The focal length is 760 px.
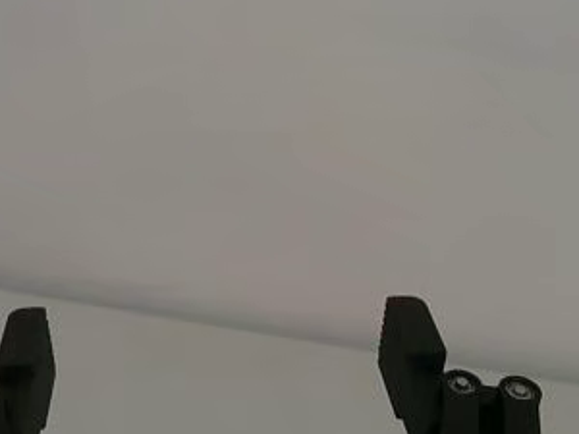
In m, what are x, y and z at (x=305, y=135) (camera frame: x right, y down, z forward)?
(0.007, -0.038, 0.360)

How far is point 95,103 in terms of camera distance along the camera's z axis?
0.362 metres

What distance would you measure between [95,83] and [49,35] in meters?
0.031

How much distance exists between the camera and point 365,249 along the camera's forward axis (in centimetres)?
38.6

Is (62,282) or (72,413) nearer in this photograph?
(72,413)

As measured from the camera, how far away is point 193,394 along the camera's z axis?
0.333 m

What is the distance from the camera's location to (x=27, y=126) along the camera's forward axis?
1.223 feet

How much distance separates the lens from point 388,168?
0.363 metres

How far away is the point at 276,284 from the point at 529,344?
0.437ft

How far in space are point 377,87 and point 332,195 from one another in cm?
5.8

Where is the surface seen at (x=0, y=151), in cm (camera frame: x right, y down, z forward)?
(-15.1, -3.5, 38.2)

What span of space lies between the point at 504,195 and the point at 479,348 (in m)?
0.090

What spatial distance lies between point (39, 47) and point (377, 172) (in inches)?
6.71

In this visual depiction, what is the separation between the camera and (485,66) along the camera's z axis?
0.337m

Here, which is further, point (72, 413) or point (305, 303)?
point (305, 303)

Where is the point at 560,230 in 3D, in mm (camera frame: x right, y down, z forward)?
(125, 7, 373)

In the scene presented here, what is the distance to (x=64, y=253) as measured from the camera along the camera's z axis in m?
0.407

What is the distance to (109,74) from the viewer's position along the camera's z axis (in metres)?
0.354

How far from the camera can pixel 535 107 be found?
13.58 inches

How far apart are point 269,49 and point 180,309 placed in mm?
154
